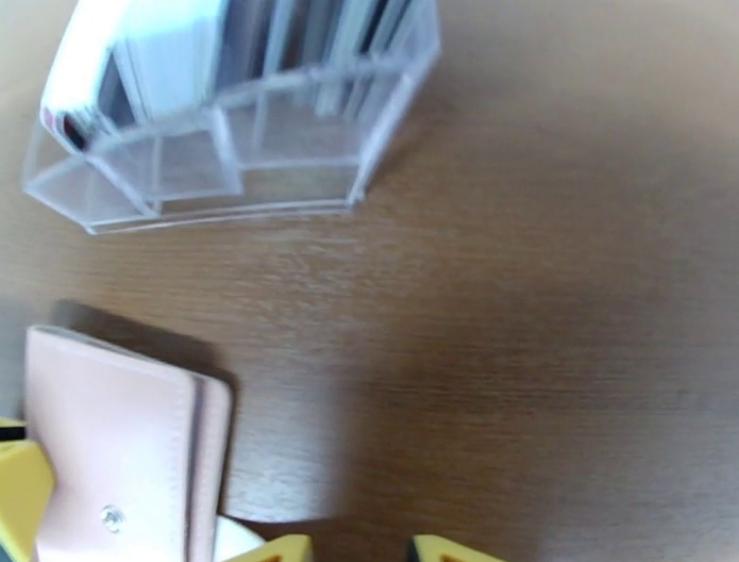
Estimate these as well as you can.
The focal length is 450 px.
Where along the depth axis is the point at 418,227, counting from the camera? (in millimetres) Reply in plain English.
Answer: Estimated at 115 millimetres.
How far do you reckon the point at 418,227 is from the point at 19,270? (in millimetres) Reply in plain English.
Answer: My estimate is 159 millimetres.
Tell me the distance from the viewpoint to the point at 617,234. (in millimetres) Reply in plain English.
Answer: Around 106 millimetres.
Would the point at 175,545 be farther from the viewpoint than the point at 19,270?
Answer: nope
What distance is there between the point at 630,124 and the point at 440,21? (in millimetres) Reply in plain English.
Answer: About 65 millimetres.
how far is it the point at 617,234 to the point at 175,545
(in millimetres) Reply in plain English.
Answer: 152 millimetres or so.
